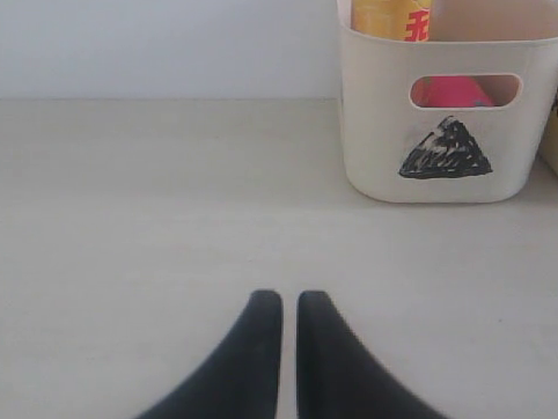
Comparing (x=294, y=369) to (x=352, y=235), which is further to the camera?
(x=352, y=235)

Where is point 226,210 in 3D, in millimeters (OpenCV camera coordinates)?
(-46, 0, 501)

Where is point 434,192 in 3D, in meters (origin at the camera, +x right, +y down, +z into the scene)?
(0.132, -0.014, 0.479)

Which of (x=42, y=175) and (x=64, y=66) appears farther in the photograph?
(x=64, y=66)

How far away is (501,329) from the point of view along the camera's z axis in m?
0.372

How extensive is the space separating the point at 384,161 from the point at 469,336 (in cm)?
16.1

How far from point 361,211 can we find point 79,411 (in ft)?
0.874

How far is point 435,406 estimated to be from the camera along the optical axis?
1.071ft

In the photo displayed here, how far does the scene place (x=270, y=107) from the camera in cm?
67.8

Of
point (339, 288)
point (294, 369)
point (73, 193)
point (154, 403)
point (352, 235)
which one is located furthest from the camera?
point (73, 193)

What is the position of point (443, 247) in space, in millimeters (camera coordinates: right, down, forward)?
(130, 30, 444)

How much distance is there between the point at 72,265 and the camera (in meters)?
0.447

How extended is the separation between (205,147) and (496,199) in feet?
0.961

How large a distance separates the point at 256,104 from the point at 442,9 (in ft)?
0.768

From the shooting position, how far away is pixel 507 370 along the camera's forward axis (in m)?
0.345

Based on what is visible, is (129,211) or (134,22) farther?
(134,22)

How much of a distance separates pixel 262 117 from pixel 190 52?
0.111m

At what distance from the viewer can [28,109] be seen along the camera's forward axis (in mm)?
697

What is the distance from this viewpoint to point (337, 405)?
0.073 metres

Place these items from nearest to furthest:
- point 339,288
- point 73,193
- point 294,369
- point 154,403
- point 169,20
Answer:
1. point 294,369
2. point 154,403
3. point 339,288
4. point 73,193
5. point 169,20

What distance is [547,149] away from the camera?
0.515 metres

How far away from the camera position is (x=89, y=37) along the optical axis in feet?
2.136

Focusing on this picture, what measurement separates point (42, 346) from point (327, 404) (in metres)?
0.352
